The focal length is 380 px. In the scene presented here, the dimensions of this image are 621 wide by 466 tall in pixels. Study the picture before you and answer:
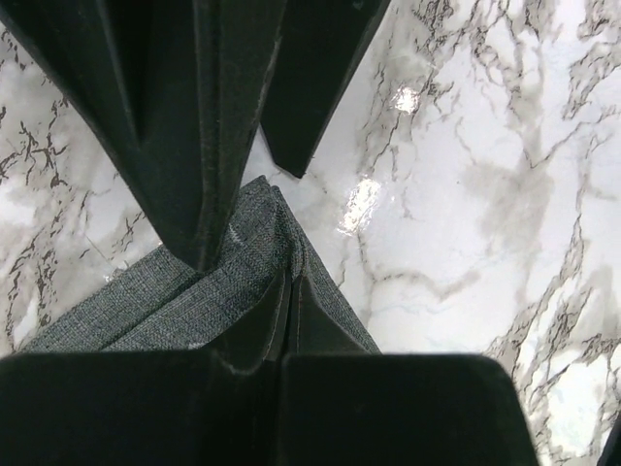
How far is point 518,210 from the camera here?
19.2cm

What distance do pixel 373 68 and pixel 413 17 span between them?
31mm

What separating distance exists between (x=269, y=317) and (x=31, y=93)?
0.128 metres

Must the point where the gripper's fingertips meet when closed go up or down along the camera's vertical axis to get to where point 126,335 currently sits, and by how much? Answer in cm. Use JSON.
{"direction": "down", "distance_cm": 2.1}

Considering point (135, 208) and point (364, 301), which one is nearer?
point (135, 208)

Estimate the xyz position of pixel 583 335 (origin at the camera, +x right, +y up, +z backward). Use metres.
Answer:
(0.149, -0.054, -0.208)

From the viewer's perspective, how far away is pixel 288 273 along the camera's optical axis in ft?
0.499

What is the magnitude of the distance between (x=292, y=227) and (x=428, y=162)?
0.236 ft

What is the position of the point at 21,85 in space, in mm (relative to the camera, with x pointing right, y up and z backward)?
(-108, 56, -140)

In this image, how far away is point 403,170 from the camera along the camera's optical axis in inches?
6.94

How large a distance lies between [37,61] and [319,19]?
0.282ft

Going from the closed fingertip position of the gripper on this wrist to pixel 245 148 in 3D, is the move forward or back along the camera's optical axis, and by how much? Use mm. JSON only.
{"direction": "back", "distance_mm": 70}

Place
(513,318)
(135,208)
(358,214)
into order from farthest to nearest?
(513,318), (358,214), (135,208)

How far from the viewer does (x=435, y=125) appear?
178mm

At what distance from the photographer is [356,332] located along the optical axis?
0.572 feet

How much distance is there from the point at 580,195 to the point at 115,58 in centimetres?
22.2

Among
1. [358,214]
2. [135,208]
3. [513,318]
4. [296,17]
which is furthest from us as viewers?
[513,318]

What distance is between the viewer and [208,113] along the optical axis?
6.6 centimetres

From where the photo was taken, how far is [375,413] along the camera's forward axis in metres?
0.031

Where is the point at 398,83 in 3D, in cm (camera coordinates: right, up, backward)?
(3.9, 7.0, -17.3)

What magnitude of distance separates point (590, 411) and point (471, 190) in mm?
148

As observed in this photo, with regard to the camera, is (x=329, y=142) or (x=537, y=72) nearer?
(x=329, y=142)

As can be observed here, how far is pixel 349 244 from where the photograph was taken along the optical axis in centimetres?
17.3

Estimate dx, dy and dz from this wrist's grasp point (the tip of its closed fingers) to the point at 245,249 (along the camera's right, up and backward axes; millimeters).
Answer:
(-22, 14, -12)

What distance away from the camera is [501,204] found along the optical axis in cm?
18.9

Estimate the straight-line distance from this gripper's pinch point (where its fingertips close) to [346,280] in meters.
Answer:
0.033
